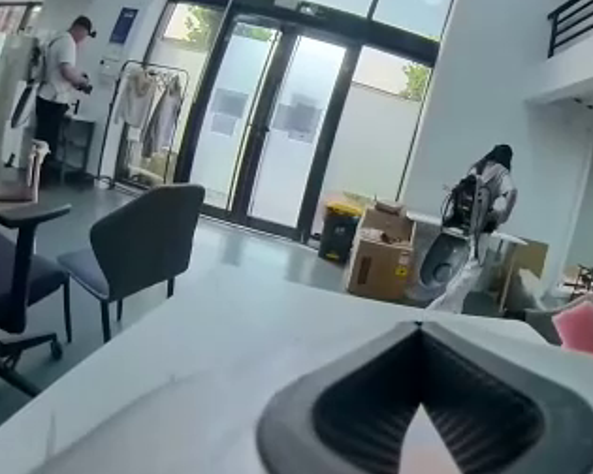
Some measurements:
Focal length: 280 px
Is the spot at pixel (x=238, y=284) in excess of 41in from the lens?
No.
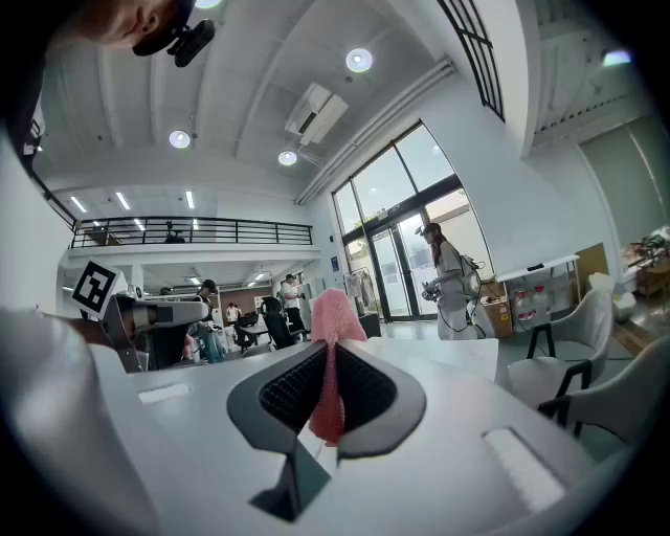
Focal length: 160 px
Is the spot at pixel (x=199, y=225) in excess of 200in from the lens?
No.
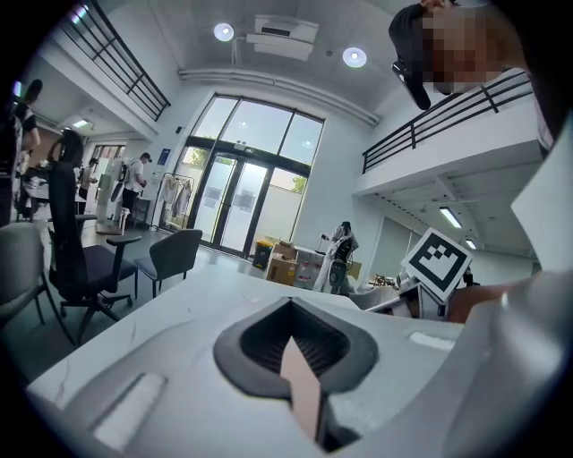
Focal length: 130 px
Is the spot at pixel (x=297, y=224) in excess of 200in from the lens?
No.
